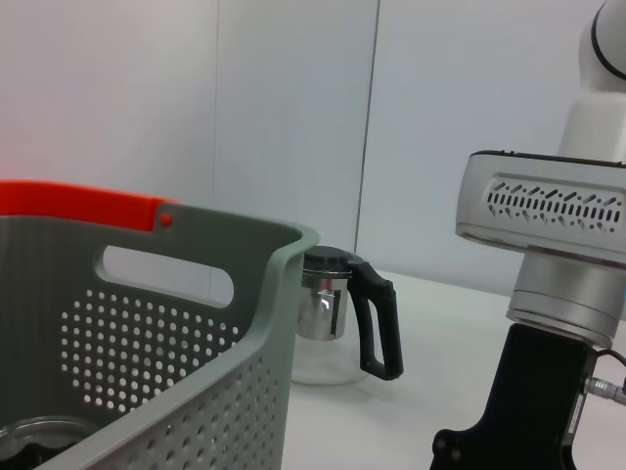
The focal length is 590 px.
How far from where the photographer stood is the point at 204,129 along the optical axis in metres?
0.611

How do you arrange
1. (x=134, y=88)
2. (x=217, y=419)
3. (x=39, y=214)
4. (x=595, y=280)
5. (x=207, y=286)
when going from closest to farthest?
(x=217, y=419) → (x=595, y=280) → (x=39, y=214) → (x=134, y=88) → (x=207, y=286)

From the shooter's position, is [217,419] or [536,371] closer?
[217,419]

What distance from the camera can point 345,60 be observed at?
85.3 cm

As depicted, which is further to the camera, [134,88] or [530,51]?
[530,51]

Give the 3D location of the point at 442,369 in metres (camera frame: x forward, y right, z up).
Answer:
(0.633, 0.143, -0.138)

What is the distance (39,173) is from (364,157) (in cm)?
60.0

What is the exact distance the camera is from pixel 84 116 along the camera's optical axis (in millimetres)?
479

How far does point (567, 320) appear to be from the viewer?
319 mm

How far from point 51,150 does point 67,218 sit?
69mm

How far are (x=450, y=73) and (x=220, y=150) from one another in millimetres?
419

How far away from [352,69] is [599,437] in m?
0.582

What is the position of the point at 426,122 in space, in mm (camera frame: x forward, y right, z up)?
(916, 184, 179)

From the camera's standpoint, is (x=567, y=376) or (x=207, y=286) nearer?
(x=567, y=376)

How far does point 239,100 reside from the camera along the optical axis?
0.651 metres

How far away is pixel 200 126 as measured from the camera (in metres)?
0.604

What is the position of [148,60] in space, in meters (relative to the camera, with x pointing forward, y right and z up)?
(0.526, -0.139, 0.157)

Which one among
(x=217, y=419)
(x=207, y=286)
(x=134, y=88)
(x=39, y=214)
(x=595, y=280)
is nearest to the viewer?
(x=217, y=419)

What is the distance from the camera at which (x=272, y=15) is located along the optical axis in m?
0.676

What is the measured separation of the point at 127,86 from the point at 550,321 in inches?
15.04

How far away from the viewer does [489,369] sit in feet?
2.104

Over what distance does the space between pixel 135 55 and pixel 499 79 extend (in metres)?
0.552

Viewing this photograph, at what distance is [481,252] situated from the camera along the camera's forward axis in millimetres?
926
